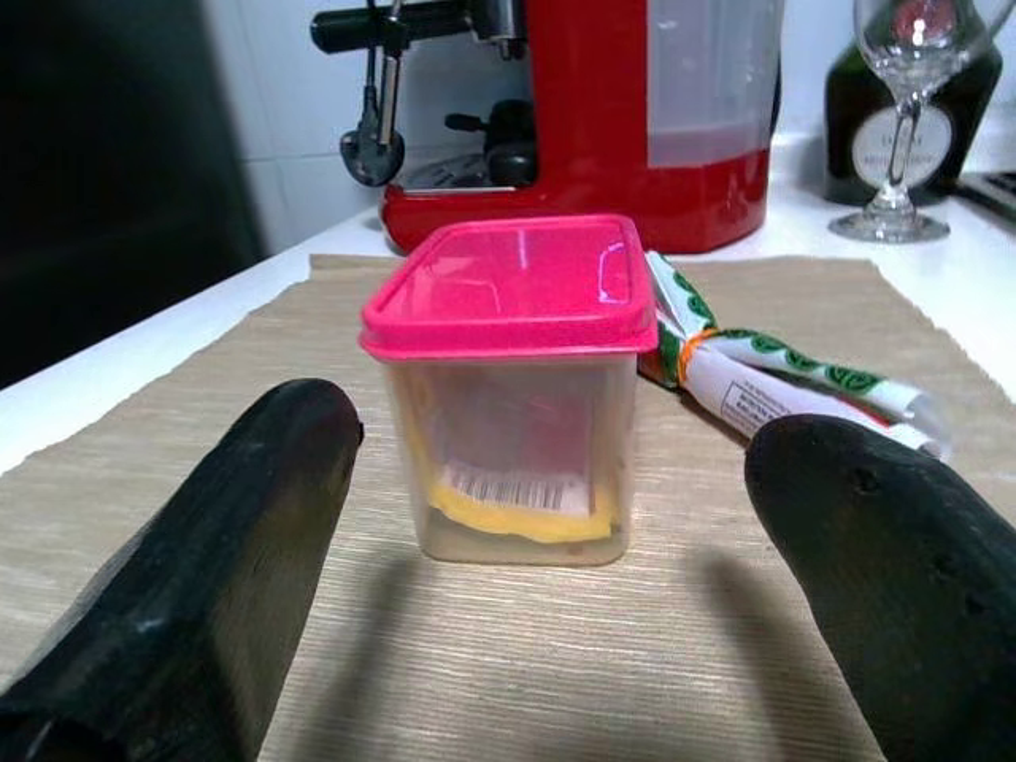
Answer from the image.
the pink-lidded container width (real) ... 54 millimetres
distance from camera to the pink-lidded container ... 128 millimetres
